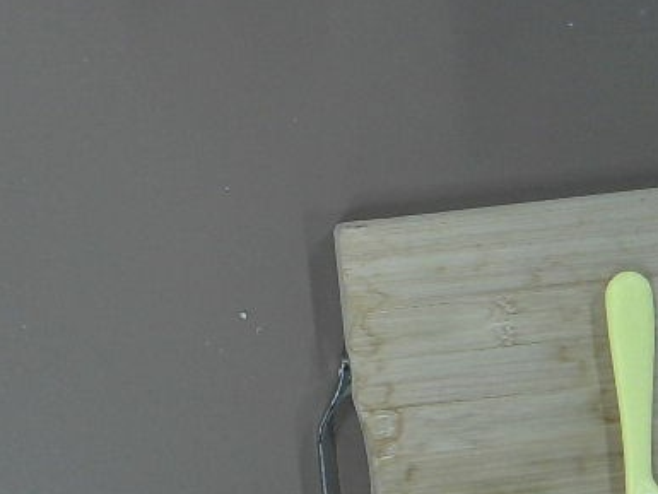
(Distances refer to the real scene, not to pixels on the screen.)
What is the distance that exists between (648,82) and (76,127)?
272 mm

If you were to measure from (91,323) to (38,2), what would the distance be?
15.0 centimetres

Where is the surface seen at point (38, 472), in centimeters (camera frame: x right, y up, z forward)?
(-13.4, -10.4, 36.2)

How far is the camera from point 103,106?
1.171 feet

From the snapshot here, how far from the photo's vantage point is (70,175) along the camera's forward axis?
0.36 m

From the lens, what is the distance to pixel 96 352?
36.3 centimetres

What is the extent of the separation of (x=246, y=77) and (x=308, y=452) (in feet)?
0.58

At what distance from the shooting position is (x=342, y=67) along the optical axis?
37.1 centimetres

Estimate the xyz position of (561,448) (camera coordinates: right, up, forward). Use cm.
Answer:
(10.4, -9.1, 37.6)

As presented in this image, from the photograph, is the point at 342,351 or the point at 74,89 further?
the point at 342,351

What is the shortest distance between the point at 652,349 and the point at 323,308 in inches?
5.82

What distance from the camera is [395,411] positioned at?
14.40 inches

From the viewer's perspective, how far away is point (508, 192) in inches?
15.14

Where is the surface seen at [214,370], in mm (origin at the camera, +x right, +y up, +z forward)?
(-53, -57, 371)

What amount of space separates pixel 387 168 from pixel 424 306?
6.7 cm

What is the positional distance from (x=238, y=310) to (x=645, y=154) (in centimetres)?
20.7

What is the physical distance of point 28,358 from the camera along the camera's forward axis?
1.177 ft

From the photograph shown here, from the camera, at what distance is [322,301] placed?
376 millimetres

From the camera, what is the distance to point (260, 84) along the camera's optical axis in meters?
0.37
